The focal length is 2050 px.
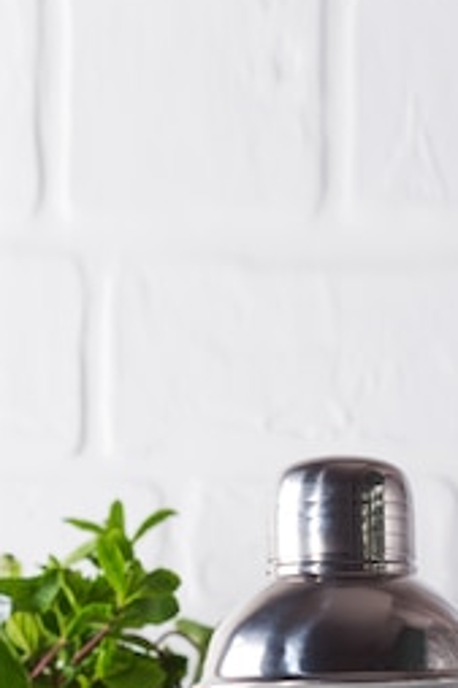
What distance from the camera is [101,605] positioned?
45.0 inches

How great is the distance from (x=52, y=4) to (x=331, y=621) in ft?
2.42

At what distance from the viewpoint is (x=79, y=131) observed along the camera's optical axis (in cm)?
137

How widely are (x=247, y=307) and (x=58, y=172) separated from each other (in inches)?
6.1

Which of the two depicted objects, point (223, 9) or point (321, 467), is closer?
point (321, 467)

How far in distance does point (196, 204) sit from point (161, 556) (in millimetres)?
233

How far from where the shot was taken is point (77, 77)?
4.51 ft

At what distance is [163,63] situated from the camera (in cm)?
137

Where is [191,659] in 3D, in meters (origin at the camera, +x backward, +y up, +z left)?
(-1.29, -0.20, 0.02)

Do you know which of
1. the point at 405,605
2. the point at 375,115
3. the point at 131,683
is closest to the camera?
the point at 405,605

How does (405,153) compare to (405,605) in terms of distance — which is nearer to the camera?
(405,605)

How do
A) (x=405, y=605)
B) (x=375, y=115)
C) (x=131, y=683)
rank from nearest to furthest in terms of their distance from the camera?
(x=405, y=605) < (x=131, y=683) < (x=375, y=115)

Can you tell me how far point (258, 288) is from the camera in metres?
1.34

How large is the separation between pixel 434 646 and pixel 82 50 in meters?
0.72

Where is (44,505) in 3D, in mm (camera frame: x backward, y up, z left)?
(-1326, -104, 119)

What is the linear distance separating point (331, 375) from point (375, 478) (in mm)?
551

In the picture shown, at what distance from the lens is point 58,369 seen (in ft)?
4.41

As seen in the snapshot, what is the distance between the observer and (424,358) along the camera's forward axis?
1323mm

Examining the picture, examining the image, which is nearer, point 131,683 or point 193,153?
point 131,683

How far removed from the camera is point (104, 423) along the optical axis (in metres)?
1.33

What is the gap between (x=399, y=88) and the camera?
4.44 feet

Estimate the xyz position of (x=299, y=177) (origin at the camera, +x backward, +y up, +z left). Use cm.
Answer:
(-135, 11, -5)

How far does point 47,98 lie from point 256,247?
0.56 ft
